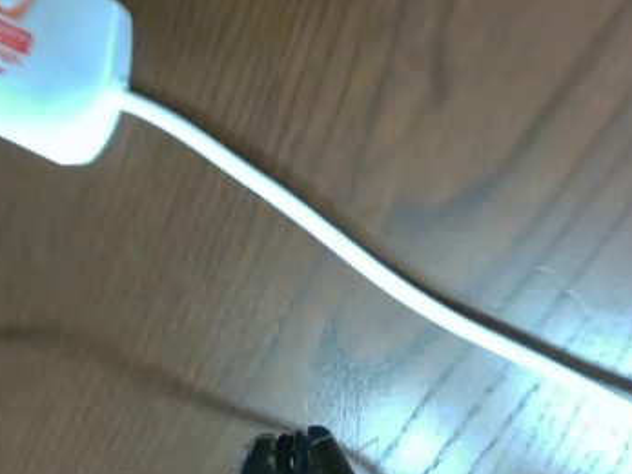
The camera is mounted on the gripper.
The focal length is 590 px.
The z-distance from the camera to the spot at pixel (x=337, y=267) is 250 millimetres.
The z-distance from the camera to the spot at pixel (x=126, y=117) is 241 millimetres.
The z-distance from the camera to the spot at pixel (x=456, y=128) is 244 millimetres.
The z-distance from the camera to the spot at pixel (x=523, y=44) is 240 millimetres.
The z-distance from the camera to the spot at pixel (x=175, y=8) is 236 millimetres.
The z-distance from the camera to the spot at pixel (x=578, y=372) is 256 millimetres.
